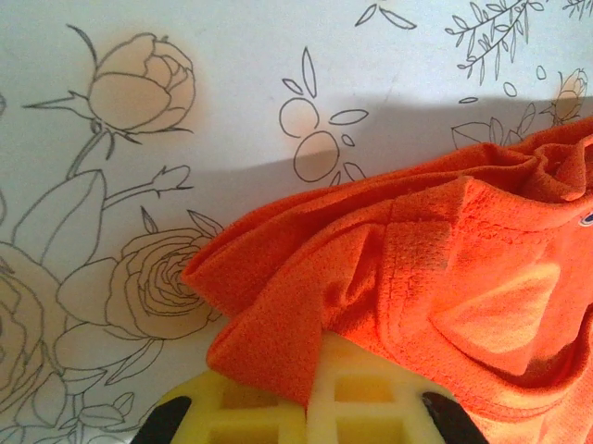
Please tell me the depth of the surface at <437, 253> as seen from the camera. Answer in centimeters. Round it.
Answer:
roughly 9 cm
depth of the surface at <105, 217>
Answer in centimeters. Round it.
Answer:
roughly 7 cm
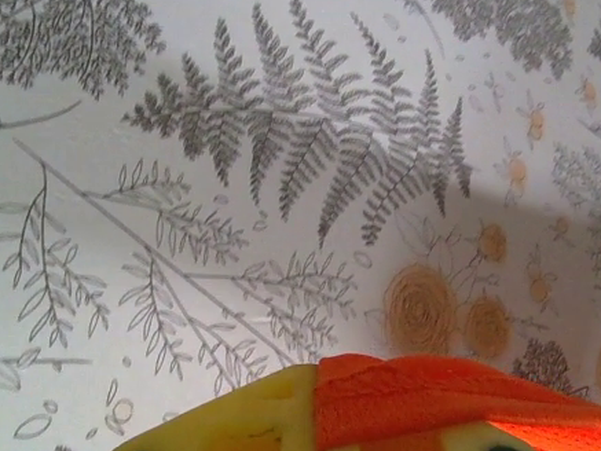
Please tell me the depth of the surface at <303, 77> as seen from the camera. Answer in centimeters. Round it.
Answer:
roughly 21 cm
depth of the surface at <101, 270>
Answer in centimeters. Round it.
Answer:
roughly 16 cm
